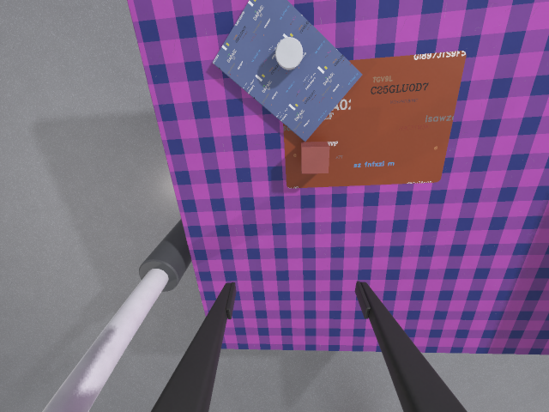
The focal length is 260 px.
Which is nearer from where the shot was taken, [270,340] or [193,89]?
[193,89]

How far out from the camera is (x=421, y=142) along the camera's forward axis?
429 mm

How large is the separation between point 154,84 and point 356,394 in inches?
84.80

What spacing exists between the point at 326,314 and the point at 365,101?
1.529 ft

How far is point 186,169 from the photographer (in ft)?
1.573

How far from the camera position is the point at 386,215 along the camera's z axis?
0.489 m

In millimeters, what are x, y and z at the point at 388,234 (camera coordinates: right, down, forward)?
(224, 57, 506)

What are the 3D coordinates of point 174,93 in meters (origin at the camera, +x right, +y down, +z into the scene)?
(-0.166, -0.186, 0.426)

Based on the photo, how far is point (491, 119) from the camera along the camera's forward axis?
408 millimetres

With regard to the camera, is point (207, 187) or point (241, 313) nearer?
point (207, 187)

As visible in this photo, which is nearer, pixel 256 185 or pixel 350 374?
pixel 256 185

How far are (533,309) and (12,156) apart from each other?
1.965 meters

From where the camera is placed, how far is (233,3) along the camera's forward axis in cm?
36.9

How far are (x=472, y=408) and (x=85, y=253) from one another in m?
2.659

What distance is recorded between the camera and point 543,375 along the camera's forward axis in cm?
156.2

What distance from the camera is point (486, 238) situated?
494 mm

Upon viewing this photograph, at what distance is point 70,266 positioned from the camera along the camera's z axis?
1.471 metres
